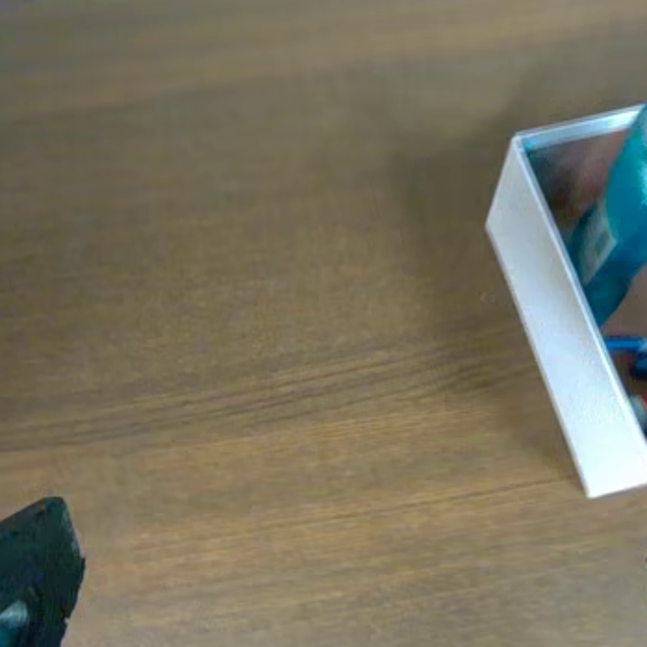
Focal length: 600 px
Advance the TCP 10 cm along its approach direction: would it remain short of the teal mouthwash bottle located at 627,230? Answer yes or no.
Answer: yes
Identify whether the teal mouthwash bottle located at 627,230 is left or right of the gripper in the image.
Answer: In this image, the teal mouthwash bottle located at 627,230 sits on the gripper's right.
